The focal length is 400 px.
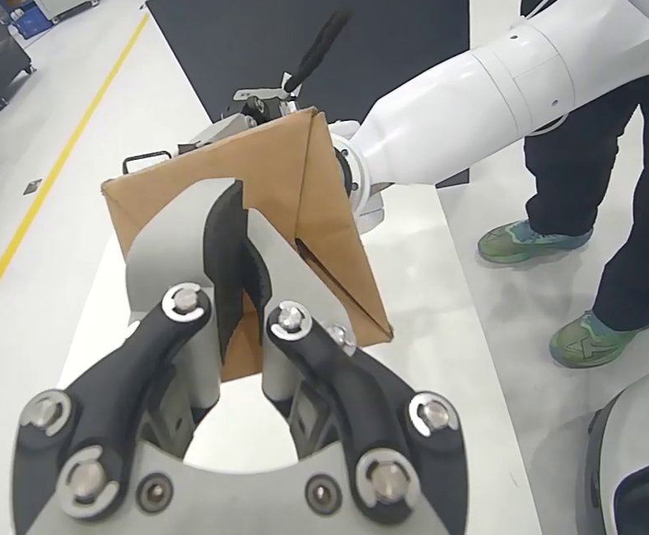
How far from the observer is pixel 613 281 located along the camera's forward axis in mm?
935

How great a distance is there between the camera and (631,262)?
0.855 metres

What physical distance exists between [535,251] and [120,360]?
4.241ft

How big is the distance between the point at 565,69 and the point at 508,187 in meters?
1.160

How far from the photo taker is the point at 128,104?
2.455 metres

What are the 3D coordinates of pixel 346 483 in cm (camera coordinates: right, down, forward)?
(0.3, 3.3, 6.5)

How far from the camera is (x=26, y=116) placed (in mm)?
2880

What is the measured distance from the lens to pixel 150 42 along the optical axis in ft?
9.896

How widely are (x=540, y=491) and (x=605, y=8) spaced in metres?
0.978

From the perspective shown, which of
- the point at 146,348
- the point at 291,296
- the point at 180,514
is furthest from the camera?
the point at 291,296

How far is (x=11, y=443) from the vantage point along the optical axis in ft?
4.103

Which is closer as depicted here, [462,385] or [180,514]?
[180,514]

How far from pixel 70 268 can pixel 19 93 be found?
118.64 inches

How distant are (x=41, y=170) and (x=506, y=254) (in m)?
2.652

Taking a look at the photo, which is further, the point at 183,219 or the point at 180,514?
the point at 183,219

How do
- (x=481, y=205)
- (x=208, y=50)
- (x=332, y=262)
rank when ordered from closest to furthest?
(x=332, y=262) < (x=208, y=50) < (x=481, y=205)

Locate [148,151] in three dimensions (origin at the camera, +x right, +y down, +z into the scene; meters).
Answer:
(-0.983, -0.653, 2.057)

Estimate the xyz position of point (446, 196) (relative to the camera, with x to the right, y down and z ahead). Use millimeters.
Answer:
(413, -245, 1436)

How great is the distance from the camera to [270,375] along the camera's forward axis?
93 millimetres

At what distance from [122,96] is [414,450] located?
10.330ft

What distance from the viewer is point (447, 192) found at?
1445 mm

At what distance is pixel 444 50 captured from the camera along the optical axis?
99.7 centimetres

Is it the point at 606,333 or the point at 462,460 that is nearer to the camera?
the point at 462,460
